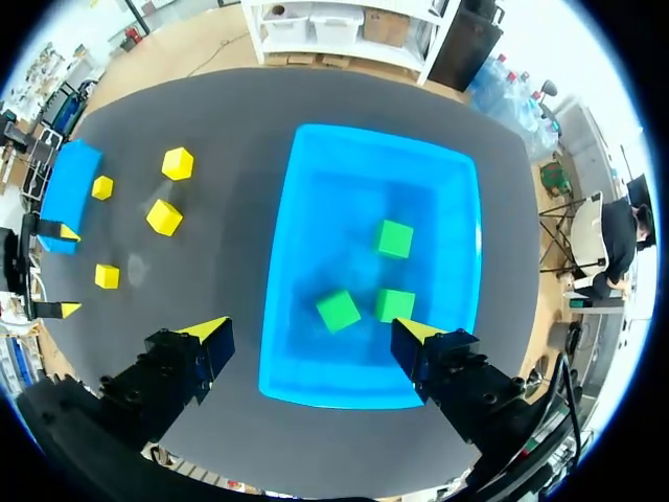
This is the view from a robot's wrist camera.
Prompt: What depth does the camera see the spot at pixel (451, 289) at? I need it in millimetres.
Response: 181 mm.

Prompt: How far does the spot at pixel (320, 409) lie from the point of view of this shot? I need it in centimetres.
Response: 20 cm.

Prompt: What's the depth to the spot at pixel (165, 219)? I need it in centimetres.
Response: 21 cm.

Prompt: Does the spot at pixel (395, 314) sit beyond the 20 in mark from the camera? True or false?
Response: False.

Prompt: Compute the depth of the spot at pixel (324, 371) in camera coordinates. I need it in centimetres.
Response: 19 cm.

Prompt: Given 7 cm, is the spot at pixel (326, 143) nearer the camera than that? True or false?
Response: False.

